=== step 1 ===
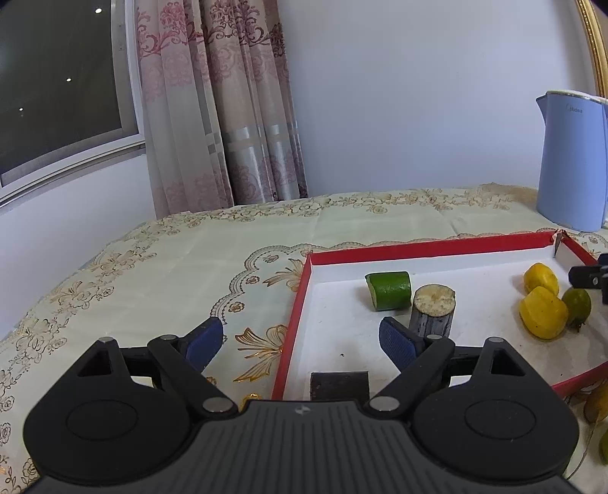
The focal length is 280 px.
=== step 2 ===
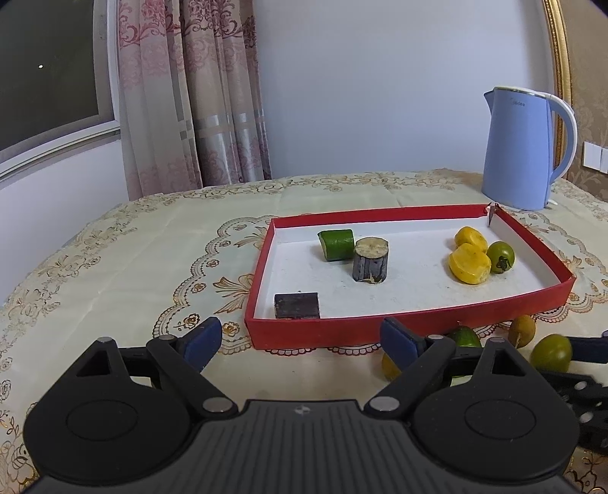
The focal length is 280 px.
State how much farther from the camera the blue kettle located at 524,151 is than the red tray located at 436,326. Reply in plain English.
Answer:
That's about 182mm.
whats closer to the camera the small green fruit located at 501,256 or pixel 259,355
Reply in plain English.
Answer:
The nearer one is pixel 259,355.
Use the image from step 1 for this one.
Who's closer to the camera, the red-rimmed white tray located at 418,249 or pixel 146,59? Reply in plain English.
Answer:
Going with the red-rimmed white tray located at 418,249.
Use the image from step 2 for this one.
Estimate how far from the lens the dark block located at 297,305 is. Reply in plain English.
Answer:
The dark block located at 297,305 sits about 207mm away.
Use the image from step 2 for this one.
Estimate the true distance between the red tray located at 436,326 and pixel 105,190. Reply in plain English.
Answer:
It's about 1032mm.
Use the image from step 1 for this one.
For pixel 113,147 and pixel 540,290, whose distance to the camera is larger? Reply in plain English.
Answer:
Pixel 113,147 is further.
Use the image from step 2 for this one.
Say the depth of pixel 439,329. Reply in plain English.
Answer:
That's 196mm.
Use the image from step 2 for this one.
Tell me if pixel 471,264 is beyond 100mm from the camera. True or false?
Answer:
true
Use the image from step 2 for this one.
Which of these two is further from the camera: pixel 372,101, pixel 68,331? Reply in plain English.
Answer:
Pixel 372,101, by depth.
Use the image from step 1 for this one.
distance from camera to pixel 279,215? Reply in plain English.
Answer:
It's 531mm away.
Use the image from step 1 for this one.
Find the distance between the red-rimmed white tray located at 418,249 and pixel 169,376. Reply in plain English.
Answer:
Close to 264mm.
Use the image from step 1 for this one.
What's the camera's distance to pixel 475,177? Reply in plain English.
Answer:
Pixel 475,177 sits about 984mm away.
